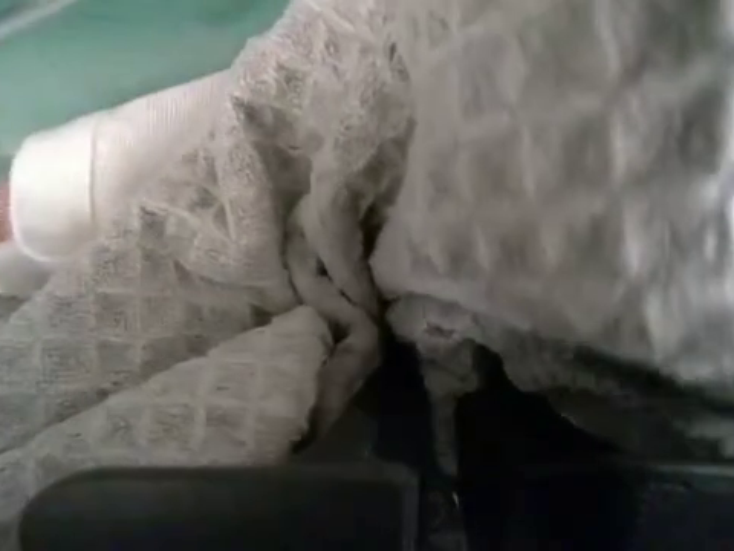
Find the distance between point (x=265, y=130) and the camera. [millimeters] Leave out the unit.

108

If you measured straight from point (x=202, y=156) to point (x=45, y=418) with a ruler, what would you get (millimeters)? Leave out the unit.

66

Depth to point (x=321, y=115), please. [millimeters] Leave out the unit.

104

What's the distance to point (x=45, y=418) from the camera position (millimeters)? Leave out the unit.

108

